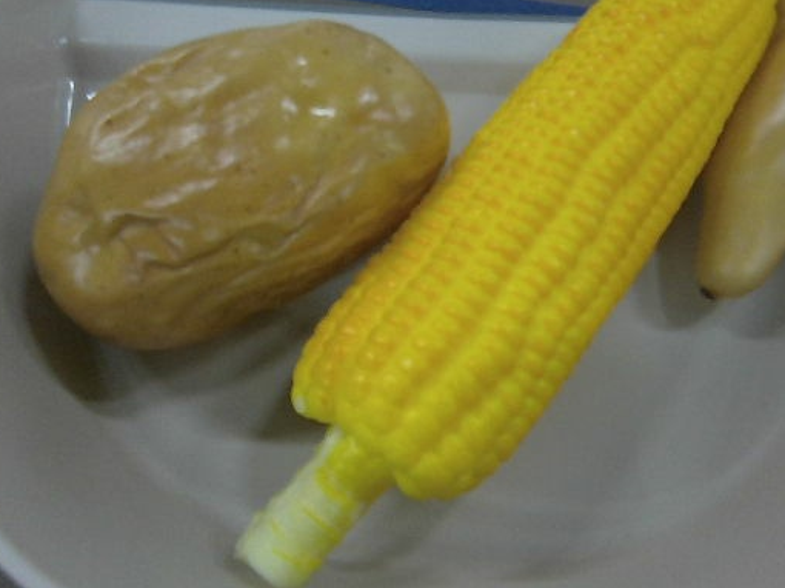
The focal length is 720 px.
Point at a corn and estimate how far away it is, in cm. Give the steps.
Position in the image: (544, 239)
Endpoints: (444, 177), (608, 314)
Size in pixels = sqrt((608 - 444)^2 + (314 - 177)^2) = 214 px
Real size: about 4.6 cm
Distance = focal length * real size / size in pixels = 720 * 4.6 / 214 = 15.5 cm
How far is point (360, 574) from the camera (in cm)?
16.2
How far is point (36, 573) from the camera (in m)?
0.11
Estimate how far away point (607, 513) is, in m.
0.17
